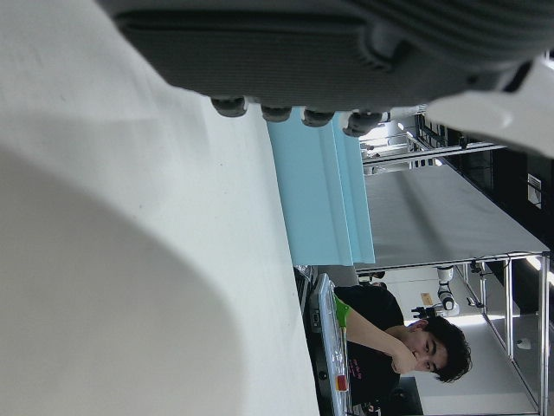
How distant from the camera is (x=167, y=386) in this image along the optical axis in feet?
0.708

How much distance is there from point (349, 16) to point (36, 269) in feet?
0.437

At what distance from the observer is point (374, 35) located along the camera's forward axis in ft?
0.237

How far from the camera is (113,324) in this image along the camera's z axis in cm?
17.9

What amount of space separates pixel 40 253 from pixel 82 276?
0.024 meters

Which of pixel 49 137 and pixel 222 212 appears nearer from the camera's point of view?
pixel 49 137

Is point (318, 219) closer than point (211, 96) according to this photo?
No

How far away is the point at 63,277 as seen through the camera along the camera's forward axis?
0.504 ft

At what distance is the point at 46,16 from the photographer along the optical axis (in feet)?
0.528

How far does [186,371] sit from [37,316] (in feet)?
0.392

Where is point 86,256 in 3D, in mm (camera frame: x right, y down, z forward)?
(-80, 21, 167)

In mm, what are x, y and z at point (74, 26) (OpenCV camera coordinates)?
(-91, -80, 178)

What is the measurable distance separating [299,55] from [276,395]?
0.414 m

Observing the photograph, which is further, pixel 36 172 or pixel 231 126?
pixel 231 126

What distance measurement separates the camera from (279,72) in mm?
86

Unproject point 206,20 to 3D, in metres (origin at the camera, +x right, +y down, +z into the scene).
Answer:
(-0.013, -0.034, 0.074)

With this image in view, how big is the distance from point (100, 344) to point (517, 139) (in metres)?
0.187

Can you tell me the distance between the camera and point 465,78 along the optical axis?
7.8 centimetres

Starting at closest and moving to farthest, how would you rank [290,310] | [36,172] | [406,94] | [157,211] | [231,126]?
[406,94], [36,172], [157,211], [231,126], [290,310]

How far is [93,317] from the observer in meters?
0.167

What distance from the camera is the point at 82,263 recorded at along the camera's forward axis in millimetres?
165

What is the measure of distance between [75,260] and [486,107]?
0.165m

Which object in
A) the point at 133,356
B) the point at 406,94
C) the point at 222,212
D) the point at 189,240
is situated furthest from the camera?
the point at 222,212
